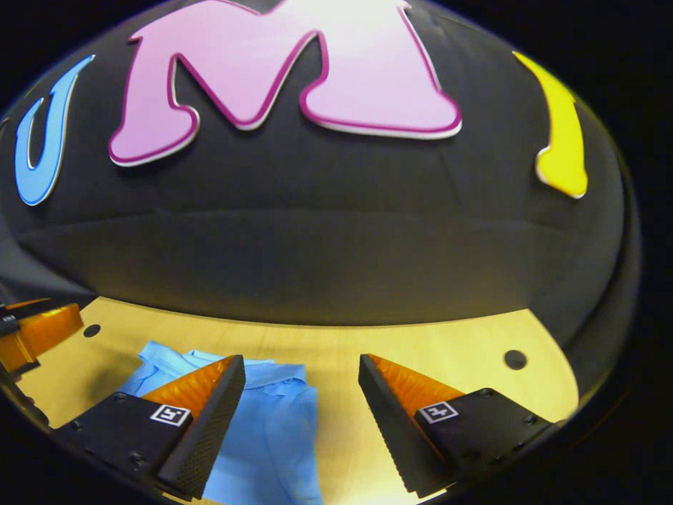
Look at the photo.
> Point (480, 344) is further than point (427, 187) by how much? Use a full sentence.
Relative to the camera, point (480, 344) is deeper than point (427, 187) by 9.4 centimetres.
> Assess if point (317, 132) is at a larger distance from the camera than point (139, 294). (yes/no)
no
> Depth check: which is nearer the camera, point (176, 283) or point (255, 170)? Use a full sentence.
Of point (176, 283) and point (255, 170), the one in front from the camera's view is point (255, 170).
